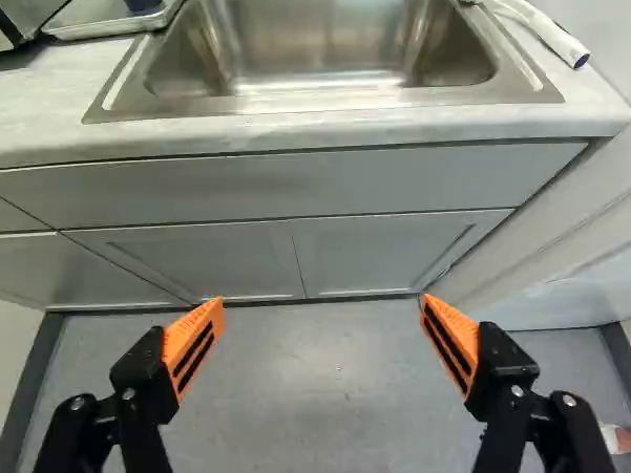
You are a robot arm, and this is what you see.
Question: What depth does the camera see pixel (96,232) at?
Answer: Relative to the camera, pixel (96,232) sits at a depth of 496 mm.

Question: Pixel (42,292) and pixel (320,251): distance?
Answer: Pixel (320,251) lies at a distance from pixel (42,292) of about 924 mm.

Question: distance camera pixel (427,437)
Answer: The range from the camera to pixel (427,437) is 797 mm.

